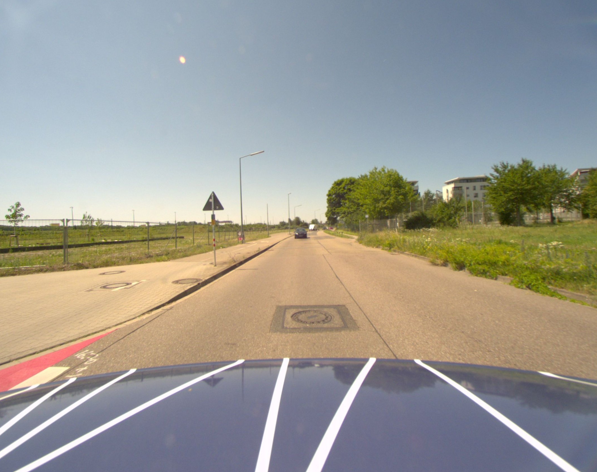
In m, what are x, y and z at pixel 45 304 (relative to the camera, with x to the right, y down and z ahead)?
(-5.59, 1.52, 5.40)

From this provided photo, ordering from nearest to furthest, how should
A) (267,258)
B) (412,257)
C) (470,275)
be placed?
(470,275)
(412,257)
(267,258)

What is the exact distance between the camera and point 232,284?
756 centimetres

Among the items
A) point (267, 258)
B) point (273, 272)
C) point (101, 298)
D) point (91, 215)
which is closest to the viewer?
point (101, 298)

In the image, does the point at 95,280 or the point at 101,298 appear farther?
the point at 95,280

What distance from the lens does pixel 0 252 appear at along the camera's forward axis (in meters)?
24.4

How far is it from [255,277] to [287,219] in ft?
146

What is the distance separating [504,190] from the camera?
119 ft

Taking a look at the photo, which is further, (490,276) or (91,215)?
(91,215)

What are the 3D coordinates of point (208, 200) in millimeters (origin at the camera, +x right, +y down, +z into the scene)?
(-3450, -1337, 9511)

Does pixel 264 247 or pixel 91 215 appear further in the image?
pixel 91 215

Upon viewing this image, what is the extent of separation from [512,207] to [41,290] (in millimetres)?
48046

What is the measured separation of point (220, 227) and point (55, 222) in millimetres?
17226

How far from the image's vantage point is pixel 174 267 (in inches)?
418

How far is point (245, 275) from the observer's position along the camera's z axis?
8975mm

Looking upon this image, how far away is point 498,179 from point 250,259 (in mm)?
38179

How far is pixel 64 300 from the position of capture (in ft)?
18.8

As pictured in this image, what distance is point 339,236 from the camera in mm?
33675

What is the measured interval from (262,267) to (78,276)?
670 centimetres

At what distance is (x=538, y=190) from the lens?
33790 mm

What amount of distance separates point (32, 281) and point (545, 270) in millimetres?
14629

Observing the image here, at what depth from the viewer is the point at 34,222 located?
936 cm

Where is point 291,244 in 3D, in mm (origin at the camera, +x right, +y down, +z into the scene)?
(-809, 783, 24714)
